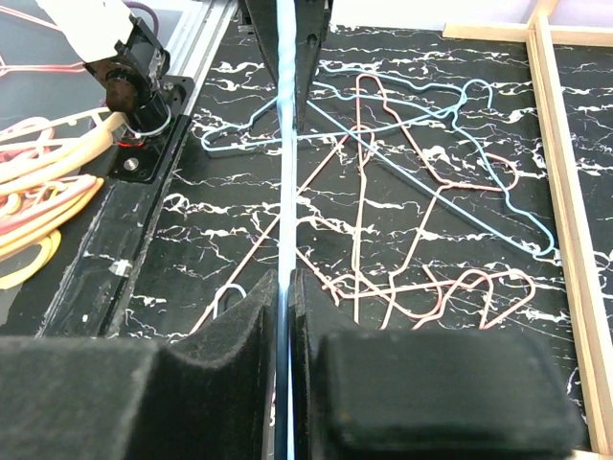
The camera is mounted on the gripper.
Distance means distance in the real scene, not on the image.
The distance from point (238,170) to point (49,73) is 39 cm.
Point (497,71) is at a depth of 58 cm.
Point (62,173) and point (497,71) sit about 65 cm from each other.
